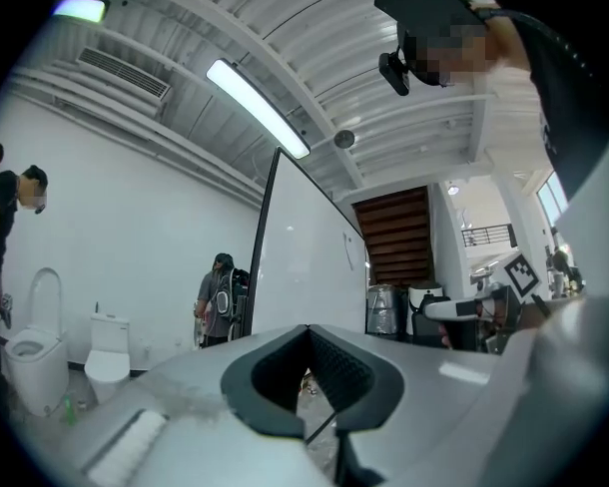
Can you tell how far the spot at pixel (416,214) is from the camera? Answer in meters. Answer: Approx. 2.12 m
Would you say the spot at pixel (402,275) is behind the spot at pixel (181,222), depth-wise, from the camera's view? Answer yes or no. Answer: Yes
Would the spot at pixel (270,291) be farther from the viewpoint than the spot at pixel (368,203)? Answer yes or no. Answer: No
